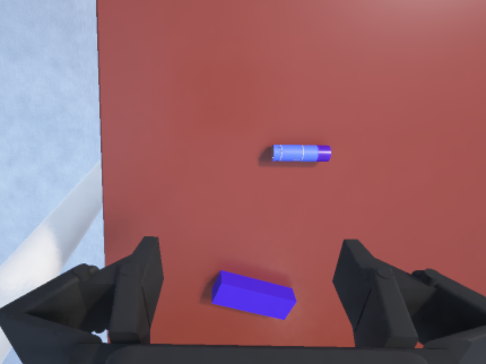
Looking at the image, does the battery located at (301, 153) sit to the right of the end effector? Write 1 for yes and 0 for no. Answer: 1
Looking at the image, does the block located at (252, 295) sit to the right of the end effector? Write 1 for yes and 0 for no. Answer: 1
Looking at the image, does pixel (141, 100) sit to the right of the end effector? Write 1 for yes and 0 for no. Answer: 0
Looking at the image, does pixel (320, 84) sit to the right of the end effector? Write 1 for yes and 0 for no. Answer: 1
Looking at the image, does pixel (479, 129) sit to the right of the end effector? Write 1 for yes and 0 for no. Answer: 1
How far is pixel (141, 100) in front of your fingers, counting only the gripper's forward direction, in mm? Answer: 151 millimetres
